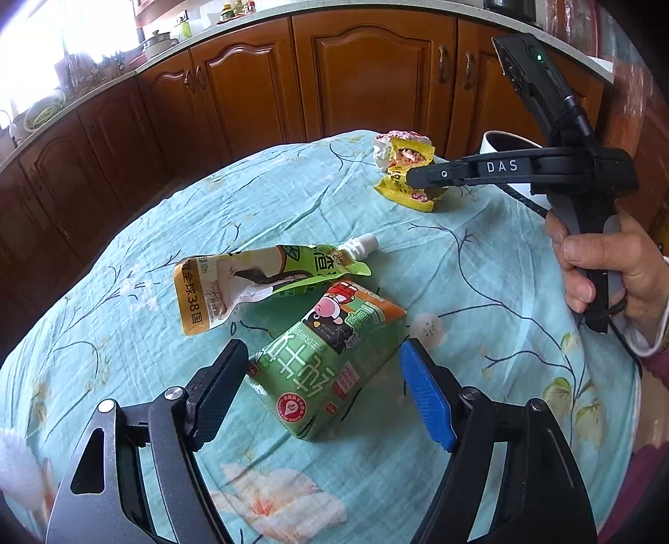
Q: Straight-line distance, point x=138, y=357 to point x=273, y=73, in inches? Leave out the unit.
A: 33.6
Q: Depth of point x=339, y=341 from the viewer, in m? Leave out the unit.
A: 0.106
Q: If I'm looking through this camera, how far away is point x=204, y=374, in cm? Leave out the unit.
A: 8.2
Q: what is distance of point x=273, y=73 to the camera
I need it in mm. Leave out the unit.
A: 629
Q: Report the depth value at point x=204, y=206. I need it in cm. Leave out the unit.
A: 26.4
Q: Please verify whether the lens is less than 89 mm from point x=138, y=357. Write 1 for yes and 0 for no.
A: 0
